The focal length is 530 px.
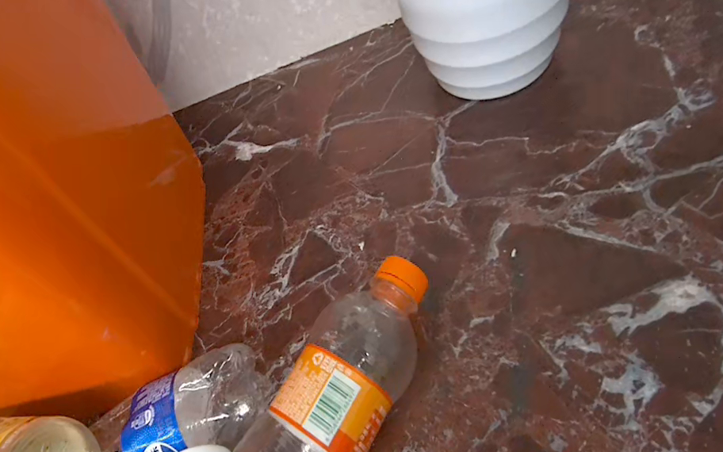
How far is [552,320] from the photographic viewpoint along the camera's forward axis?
339 millimetres

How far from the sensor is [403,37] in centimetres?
52.3

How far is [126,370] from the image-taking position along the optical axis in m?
0.342

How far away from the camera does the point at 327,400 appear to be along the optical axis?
28.3 cm

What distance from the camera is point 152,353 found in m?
0.348

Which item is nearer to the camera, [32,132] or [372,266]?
[32,132]

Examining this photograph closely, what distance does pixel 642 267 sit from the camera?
1.128 feet

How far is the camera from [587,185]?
15.07 inches

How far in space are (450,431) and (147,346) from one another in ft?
0.642

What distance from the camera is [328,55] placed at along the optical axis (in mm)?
542

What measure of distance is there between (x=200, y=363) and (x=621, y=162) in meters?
0.300

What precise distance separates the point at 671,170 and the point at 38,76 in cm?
38.4

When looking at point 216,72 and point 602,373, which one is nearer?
point 602,373

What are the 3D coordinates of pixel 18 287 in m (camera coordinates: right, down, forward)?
(-0.181, 0.031, 0.254)

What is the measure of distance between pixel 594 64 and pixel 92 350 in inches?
16.03

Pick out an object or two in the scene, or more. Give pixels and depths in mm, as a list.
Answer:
- orange-capped bottle [334,400]: 282 mm

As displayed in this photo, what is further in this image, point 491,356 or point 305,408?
point 491,356

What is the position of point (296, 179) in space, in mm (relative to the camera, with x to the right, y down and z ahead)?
(-60, -37, 460)
